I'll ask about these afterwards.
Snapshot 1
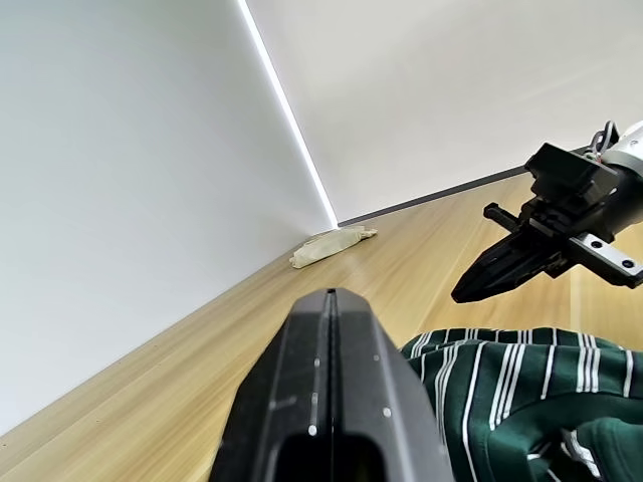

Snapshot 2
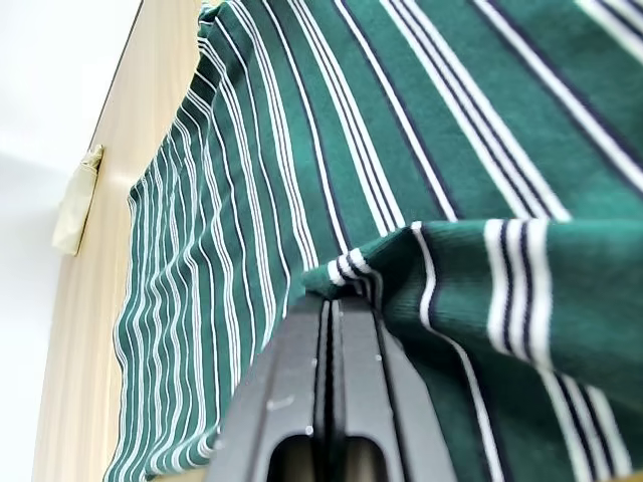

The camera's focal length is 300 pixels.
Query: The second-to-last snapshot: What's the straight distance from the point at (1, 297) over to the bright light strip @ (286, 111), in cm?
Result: 82.9 centimetres
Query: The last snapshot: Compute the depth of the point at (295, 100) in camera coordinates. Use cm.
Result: 16.4 centimetres
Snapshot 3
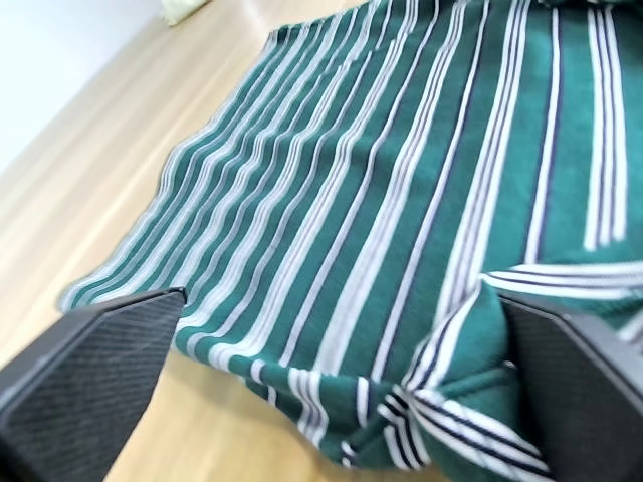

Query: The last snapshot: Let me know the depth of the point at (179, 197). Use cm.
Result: 25.0 centimetres
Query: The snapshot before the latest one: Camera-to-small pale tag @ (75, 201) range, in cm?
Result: 59.4 centimetres
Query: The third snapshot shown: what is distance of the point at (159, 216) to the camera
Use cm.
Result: 24.6 centimetres
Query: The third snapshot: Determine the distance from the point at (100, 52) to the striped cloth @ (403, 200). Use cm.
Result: 75.6 centimetres
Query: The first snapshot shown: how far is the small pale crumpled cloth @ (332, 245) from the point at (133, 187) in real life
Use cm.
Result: 46.7 centimetres
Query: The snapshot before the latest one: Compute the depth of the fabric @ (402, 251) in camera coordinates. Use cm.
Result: 7.4 centimetres
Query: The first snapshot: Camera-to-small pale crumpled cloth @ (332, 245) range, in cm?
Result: 77.1 centimetres
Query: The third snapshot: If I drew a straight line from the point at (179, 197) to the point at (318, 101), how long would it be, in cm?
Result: 13.6 centimetres
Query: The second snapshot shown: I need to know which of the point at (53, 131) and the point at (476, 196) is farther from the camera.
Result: the point at (53, 131)
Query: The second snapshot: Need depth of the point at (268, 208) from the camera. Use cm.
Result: 16.9 centimetres
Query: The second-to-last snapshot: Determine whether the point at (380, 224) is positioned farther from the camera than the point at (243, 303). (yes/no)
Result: no
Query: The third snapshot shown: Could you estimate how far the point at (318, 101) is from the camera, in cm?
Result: 23.9 centimetres
